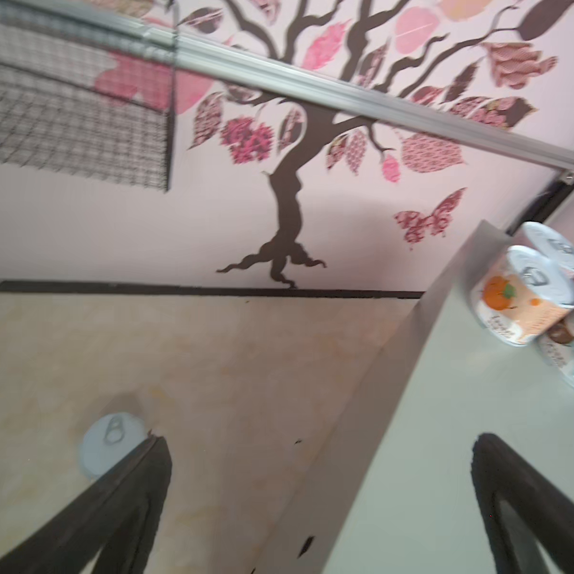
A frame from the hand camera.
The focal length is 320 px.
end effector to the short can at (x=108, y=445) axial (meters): 0.212
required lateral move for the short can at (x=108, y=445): left
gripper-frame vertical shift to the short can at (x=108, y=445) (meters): down: 0.274
